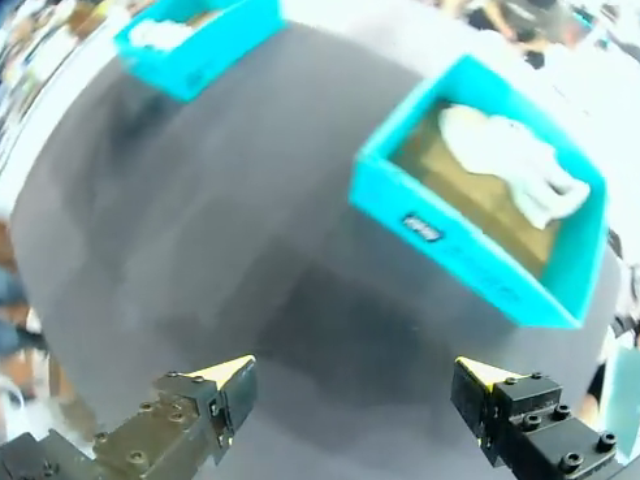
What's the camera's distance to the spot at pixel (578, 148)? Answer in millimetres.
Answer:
Approximately 296 millimetres.
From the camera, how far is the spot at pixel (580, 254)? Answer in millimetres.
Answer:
The camera is 293 millimetres from the spot at pixel (580, 254).
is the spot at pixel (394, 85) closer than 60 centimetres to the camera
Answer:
Yes.
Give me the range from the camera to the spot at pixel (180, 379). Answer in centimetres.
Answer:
7.8 centimetres, roughly.
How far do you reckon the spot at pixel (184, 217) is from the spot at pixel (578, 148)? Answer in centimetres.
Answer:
69.3 centimetres or so.
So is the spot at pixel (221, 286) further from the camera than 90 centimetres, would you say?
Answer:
No.
